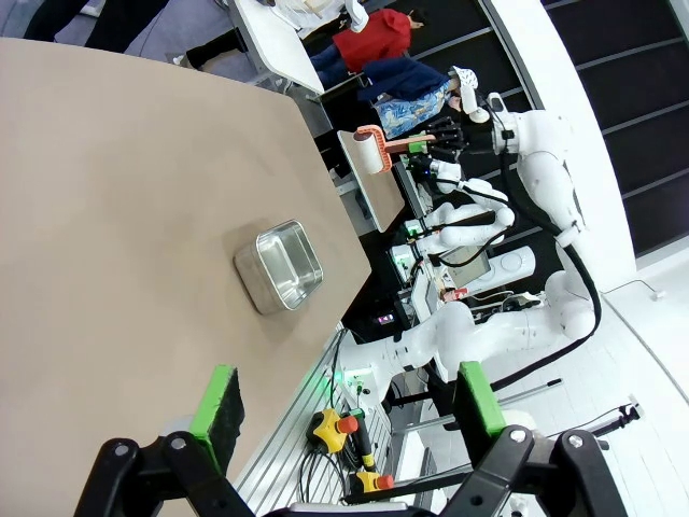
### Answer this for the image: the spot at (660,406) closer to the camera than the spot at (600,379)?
Yes.

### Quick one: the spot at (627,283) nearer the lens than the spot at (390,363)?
No.

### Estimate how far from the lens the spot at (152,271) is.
That's 422 mm.

